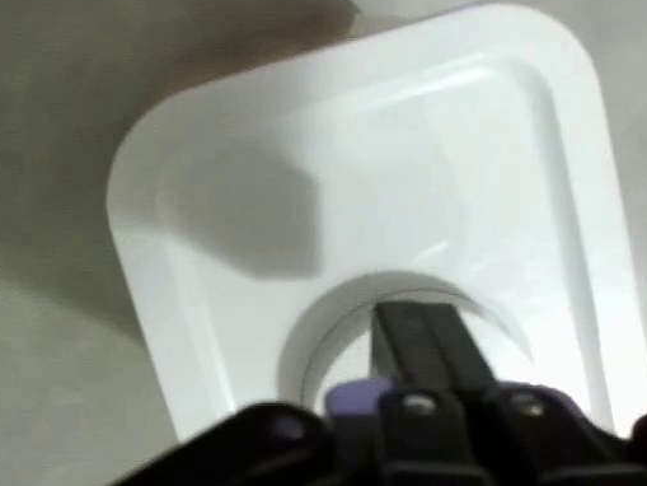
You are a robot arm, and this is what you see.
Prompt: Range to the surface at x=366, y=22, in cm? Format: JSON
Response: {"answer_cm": 34.9}

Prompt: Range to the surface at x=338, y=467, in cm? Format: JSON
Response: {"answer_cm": 12.2}

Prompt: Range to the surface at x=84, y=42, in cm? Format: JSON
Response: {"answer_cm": 33.6}

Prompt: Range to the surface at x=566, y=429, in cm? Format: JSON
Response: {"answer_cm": 12.4}

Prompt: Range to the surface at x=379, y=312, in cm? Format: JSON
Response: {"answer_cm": 16.6}

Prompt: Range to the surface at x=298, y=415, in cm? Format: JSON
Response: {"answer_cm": 12.2}

